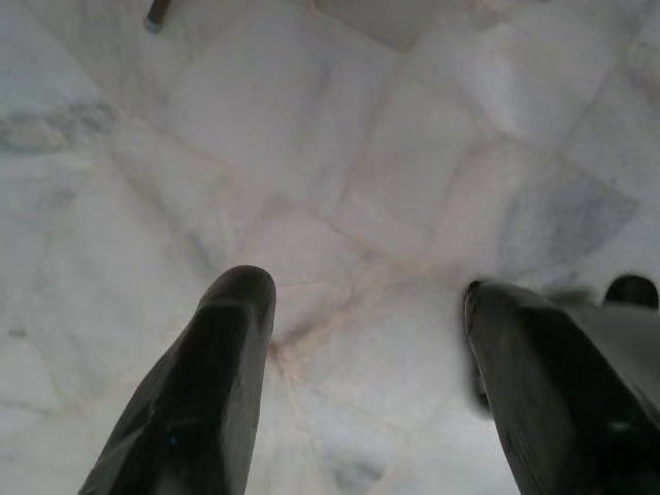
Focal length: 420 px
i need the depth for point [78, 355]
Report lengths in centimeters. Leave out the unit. 71.6
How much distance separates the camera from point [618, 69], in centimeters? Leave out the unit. 61.5
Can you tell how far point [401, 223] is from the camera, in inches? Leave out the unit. 25.7
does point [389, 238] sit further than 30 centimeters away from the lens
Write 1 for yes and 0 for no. 1
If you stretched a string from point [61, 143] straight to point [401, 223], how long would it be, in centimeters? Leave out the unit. 60.4
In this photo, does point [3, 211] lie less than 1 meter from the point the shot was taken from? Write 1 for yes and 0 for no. 1
